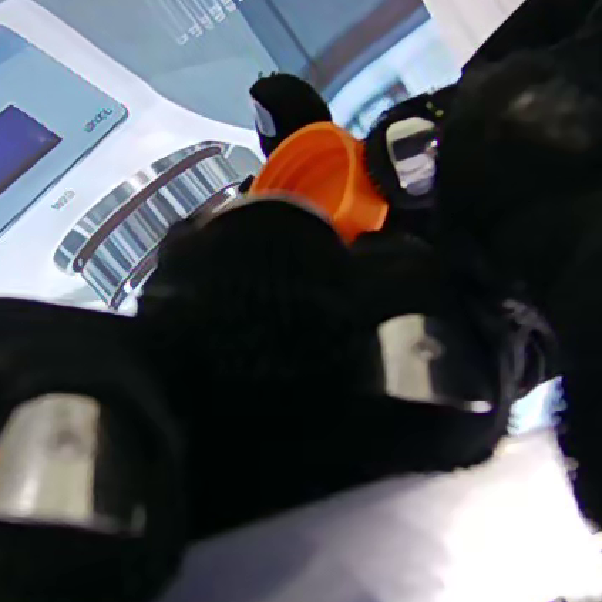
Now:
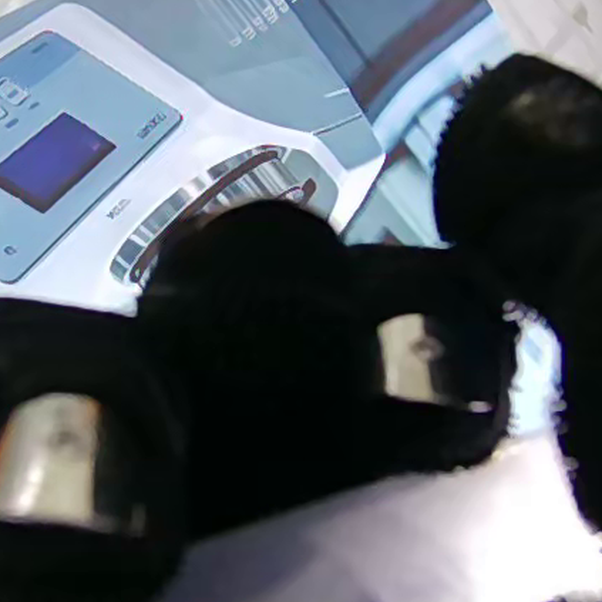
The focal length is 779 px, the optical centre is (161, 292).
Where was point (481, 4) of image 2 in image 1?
[420, 10]
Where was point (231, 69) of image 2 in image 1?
[177, 66]
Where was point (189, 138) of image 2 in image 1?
[135, 133]
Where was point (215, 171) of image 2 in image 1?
[159, 165]
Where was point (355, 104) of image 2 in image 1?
hidden
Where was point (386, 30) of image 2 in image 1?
[329, 32]
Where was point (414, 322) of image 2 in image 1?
on the gripper
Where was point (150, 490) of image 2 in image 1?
on the gripper
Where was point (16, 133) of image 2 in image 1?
out of view
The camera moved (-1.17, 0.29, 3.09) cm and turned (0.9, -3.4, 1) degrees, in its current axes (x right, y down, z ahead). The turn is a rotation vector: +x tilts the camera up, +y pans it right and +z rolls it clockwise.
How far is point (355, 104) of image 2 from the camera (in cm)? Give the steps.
Same point in image 1: hidden, so can't triangulate
Depth by eye ≈ 111.4 cm
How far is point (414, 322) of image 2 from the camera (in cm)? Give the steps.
Same point in image 1: it moves with the camera, so can't triangulate
Depth by eye ≈ 8.2 cm
